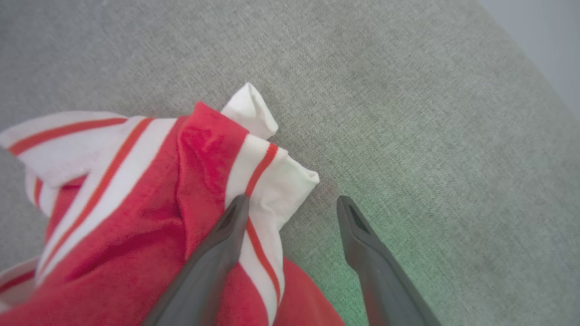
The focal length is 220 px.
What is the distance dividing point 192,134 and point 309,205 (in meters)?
0.066

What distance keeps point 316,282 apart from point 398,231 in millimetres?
51

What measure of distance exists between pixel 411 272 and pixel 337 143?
7.8 centimetres

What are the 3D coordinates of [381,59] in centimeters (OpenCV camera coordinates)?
(5.4, -6.1, 13.0)

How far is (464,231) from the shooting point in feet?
0.395

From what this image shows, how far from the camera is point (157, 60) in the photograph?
0.393 ft

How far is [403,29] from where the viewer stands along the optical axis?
0.442ft

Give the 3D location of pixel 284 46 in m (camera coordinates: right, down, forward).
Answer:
(-0.003, -0.066, 0.125)

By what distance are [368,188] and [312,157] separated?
0.112 ft

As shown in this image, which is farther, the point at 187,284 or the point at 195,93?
the point at 195,93

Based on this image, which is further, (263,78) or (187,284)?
(263,78)

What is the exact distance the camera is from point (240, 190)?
0.313 ft

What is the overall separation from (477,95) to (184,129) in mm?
166

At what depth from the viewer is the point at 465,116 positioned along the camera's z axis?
130 mm

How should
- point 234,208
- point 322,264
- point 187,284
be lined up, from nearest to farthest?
1. point 187,284
2. point 234,208
3. point 322,264

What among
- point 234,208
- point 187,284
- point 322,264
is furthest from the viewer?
point 322,264

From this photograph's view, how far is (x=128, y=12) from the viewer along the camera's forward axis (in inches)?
4.80

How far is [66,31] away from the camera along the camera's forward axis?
0.119m

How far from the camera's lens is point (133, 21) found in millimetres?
122

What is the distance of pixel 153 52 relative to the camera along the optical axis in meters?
0.120

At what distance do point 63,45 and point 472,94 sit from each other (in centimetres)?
24.3

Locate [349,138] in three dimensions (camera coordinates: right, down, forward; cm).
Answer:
(3.3, -1.3, 12.2)

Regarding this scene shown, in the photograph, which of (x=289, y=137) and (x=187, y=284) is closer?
(x=187, y=284)
